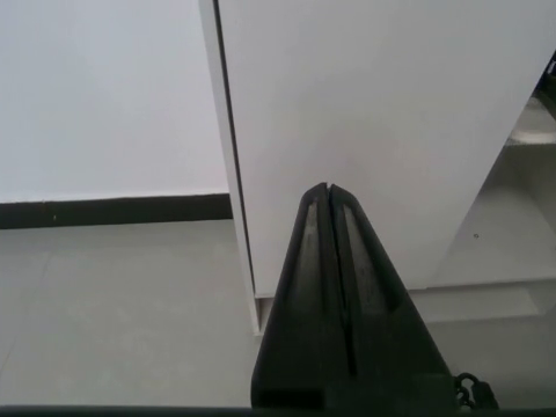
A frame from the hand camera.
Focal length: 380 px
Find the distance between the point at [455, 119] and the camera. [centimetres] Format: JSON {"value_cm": 23.4}
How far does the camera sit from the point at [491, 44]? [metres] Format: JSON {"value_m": 0.199}
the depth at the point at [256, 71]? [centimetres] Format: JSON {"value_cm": 20.6}
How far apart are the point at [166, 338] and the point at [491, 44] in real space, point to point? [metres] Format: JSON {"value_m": 0.461}
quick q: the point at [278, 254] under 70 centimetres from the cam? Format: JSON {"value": true}
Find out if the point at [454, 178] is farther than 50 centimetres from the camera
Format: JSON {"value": false}
